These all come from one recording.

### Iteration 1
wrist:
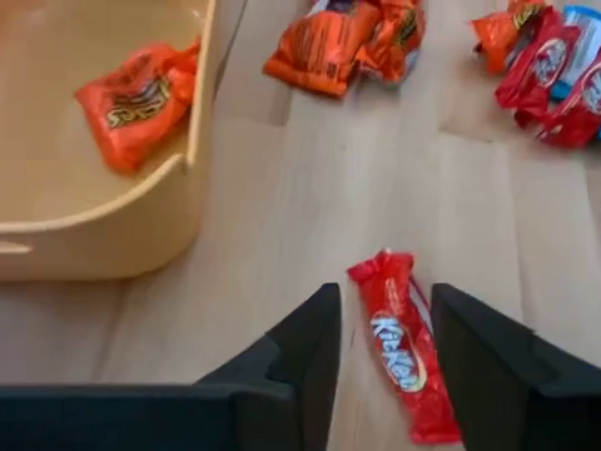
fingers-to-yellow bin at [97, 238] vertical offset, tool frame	0.4 inches up

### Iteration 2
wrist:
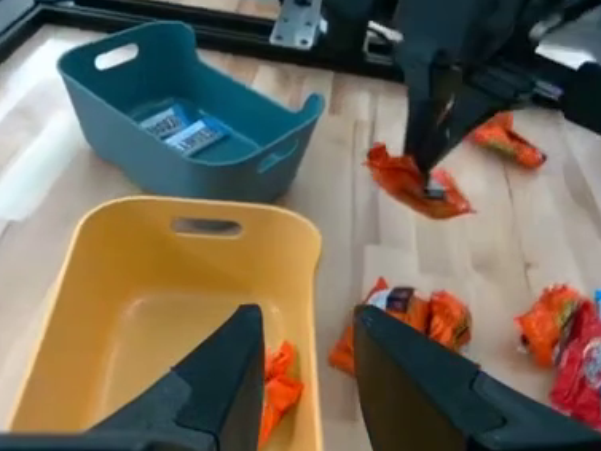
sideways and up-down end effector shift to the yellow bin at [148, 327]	3.4 inches left and 4.6 inches down

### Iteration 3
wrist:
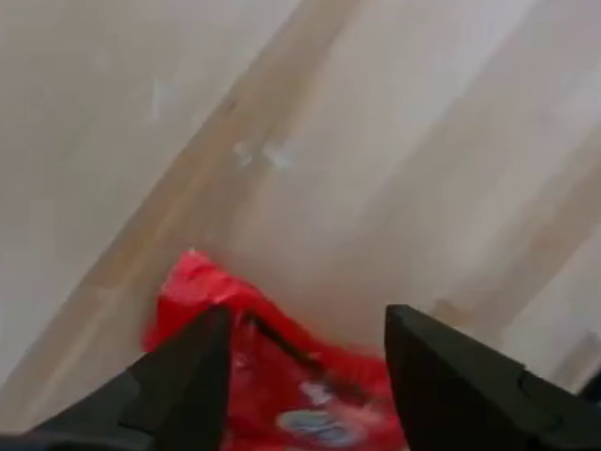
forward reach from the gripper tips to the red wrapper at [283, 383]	0.3 inches
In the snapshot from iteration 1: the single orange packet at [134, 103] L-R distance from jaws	4.6 inches left
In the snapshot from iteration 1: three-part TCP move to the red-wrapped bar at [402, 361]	0.4 inches right, 2.0 inches down and 1.6 inches forward
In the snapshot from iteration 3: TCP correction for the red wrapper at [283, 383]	0.2 inches left and 0.8 inches down
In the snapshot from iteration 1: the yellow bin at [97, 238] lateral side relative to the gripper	left
